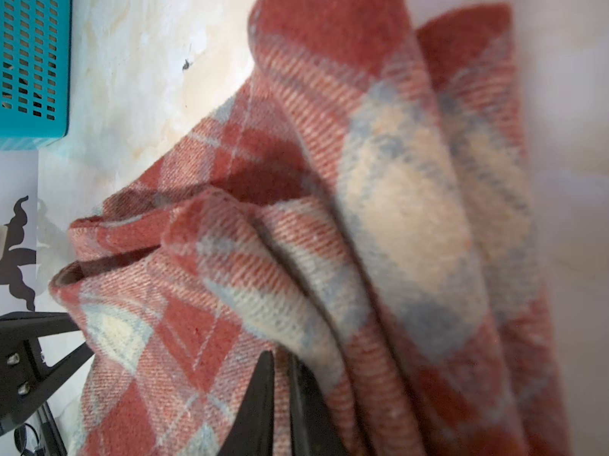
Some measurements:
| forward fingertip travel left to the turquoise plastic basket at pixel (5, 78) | 27.3 cm |
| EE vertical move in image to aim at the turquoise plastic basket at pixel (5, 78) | up |
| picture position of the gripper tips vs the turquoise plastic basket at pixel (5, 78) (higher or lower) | lower |
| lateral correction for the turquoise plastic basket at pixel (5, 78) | left |
